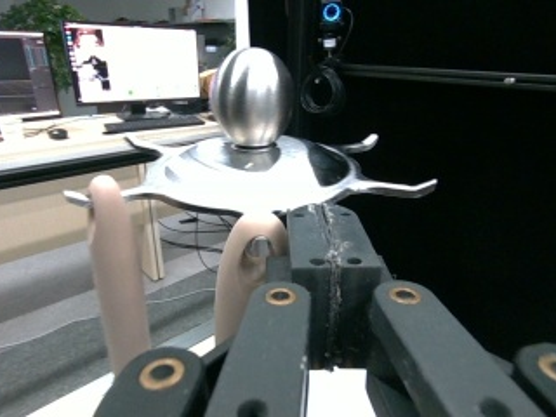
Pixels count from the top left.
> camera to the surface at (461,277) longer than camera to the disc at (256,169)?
Yes.
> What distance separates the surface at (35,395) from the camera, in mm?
1239mm, roughly.
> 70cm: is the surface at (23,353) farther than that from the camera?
Yes.
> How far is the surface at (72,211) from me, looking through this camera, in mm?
I'd say 1483mm.
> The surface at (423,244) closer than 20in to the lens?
No.
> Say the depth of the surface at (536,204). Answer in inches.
About 38.8in.
